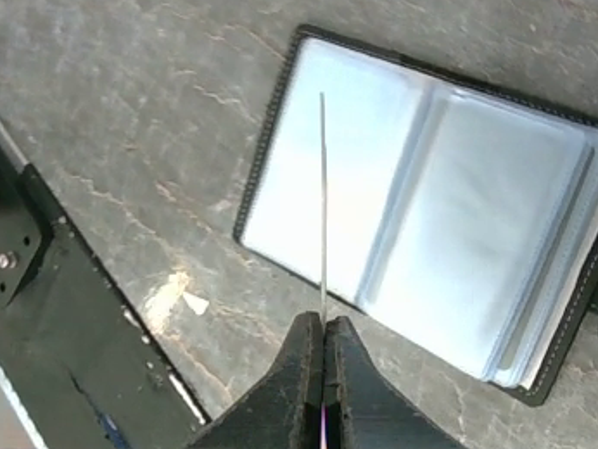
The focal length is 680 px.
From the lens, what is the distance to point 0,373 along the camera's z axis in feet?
1.46

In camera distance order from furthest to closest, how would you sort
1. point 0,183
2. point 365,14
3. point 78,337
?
point 0,183 → point 78,337 → point 365,14

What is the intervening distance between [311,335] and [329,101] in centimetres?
17.4

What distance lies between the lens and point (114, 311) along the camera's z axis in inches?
14.95

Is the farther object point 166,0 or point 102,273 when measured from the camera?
point 102,273

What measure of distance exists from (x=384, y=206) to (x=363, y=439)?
0.19 meters

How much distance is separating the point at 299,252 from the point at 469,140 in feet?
0.30

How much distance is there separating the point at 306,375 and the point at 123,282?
0.947 feet

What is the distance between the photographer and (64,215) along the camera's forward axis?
1.330 ft

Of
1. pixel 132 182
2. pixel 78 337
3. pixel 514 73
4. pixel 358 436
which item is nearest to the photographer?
pixel 358 436

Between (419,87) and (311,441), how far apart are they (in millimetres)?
201

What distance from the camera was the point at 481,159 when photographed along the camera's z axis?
0.799 feet

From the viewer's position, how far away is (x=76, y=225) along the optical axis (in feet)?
1.31

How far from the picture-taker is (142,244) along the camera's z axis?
367mm

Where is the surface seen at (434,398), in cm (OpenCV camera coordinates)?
(5.5, 7.0, 26.8)

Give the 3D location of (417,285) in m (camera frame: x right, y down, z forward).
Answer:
(0.046, 0.024, 0.260)

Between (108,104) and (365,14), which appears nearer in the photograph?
(365,14)

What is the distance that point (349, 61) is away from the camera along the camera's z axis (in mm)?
280

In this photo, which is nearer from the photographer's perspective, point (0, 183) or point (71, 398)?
point (71, 398)

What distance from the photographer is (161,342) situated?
361mm

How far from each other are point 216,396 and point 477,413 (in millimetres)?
137

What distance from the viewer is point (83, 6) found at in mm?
391

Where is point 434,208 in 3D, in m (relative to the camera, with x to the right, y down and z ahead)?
(0.052, -0.006, 0.256)
